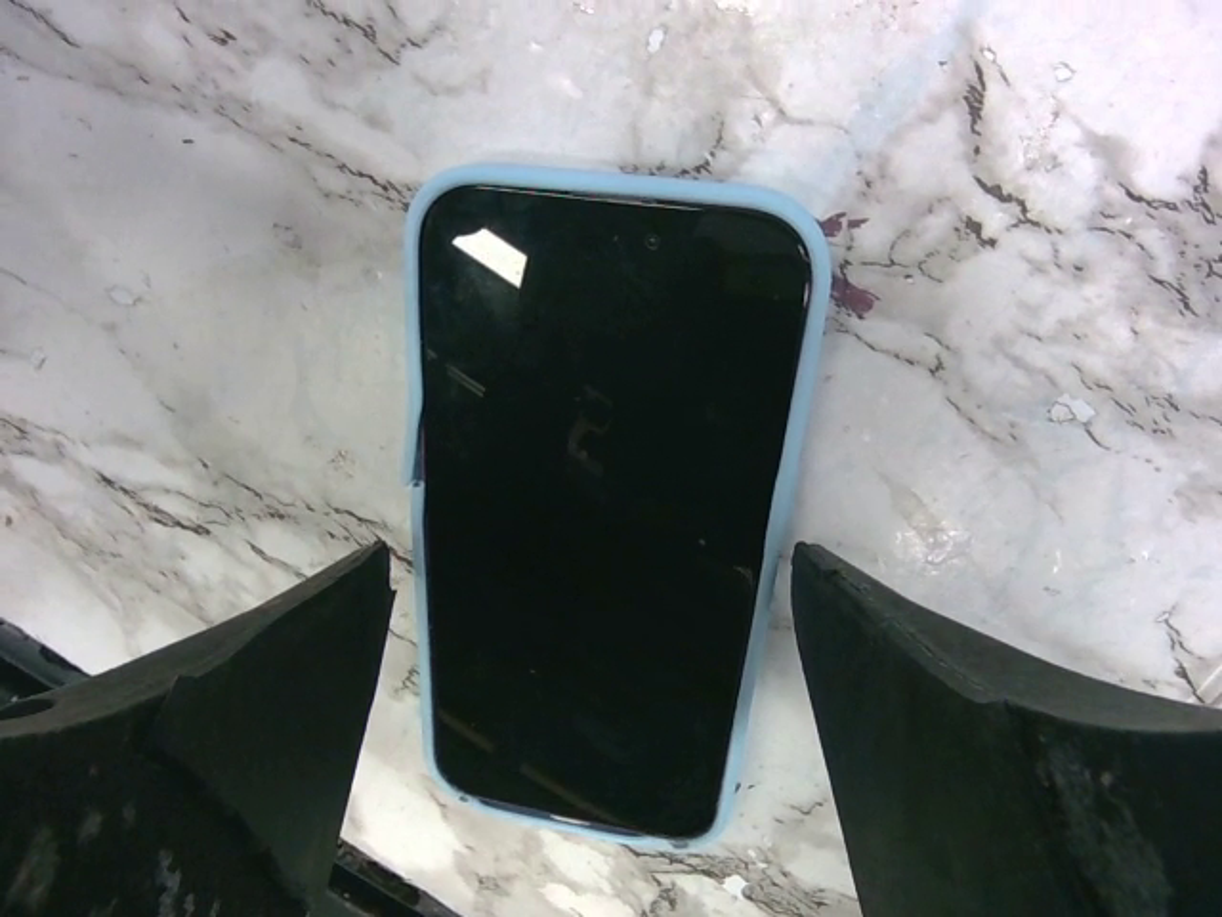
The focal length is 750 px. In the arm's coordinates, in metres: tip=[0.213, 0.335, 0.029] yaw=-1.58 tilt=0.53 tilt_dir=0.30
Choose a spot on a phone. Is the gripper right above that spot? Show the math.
Phone: pixel (617, 329)
Going straight down, the gripper lands at: (590, 556)
Error right in the image ≈ 0.008 m
Error up in the image ≈ 0.046 m
Image right, in the arm's axes = (cos(yaw), sin(yaw)) = (cos(-1.58), sin(-1.58)) = (-0.009, -1.000)
Image up, in the arm's axes = (-sin(yaw), cos(yaw)) = (1.000, -0.009)
Move = error right * image right + error up * image up = 0.008 * (-0.009, -1.000) + 0.046 * (1.000, -0.009) = (0.046, -0.008) m
Goal = tip + move = (0.213, 0.335) + (0.046, -0.008) = (0.259, 0.327) m
Length of the move = sqrt(0.046^2 + (-0.008)^2) = 0.047 m
Lined up (within 0.02 m)? 0.047 >= 0.02, so no
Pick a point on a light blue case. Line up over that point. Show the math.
Light blue case: pixel (503, 176)
Going straight down, the gripper lands at: (590, 556)
Error right in the image ≈ -0.013 m
Error up in the image ≈ 0.072 m
Image right, in the arm's axes = (cos(yaw), sin(yaw)) = (cos(-1.58), sin(-1.58)) = (-0.009, -1.000)
Image up, in the arm's axes = (-sin(yaw), cos(yaw)) = (1.000, -0.009)
Move = error right * image right + error up * image up = -0.013 * (-0.009, -1.000) + 0.072 * (1.000, -0.009) = (0.072, 0.012) m
Goal = tip + move = (0.213, 0.335) + (0.072, 0.012) = (0.285, 0.347) m
Length of the move = sqrt(0.072^2 + 0.012^2) = 0.073 m
Lined up before the move (within 0.02 m)? 0.073 >= 0.02, so no
